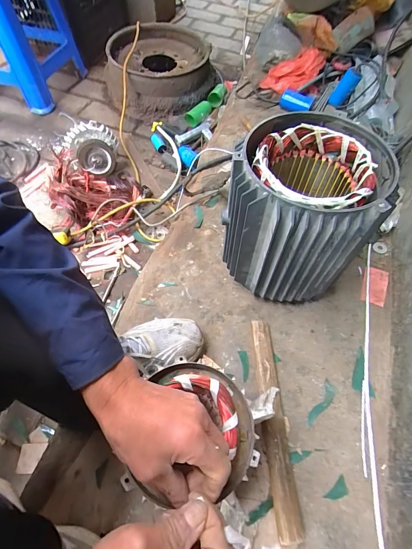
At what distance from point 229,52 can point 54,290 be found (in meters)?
1.673

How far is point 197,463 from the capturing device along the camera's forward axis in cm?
25.2

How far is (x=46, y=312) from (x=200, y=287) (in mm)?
384

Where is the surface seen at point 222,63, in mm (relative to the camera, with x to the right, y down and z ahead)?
(83, -1040, 1446)

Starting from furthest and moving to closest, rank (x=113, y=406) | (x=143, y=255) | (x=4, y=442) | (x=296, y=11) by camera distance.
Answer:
(x=296, y=11), (x=143, y=255), (x=4, y=442), (x=113, y=406)

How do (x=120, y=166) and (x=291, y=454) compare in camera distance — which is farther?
(x=120, y=166)

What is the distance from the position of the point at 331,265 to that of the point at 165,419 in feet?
1.175

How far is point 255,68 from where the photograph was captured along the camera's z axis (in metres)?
1.111

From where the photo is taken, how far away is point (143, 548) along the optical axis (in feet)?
0.680

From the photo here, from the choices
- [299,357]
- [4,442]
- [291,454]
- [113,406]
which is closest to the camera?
[113,406]

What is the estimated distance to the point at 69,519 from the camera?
0.417m

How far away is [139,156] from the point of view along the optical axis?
1078 mm

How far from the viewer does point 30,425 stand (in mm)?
618

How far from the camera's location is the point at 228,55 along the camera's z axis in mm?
1456

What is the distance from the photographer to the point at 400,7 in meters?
1.016

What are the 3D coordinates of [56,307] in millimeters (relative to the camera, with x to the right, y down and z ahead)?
(-135, 30, 266)

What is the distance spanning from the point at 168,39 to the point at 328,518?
1709 mm

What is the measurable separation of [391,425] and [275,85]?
999 millimetres

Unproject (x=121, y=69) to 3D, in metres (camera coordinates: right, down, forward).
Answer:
(-0.322, -0.778, 1.117)

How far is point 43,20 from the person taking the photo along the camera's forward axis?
137.0 centimetres

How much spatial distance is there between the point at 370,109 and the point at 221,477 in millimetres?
956

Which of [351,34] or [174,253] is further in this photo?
[351,34]

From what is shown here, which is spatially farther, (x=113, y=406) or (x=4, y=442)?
(x=4, y=442)
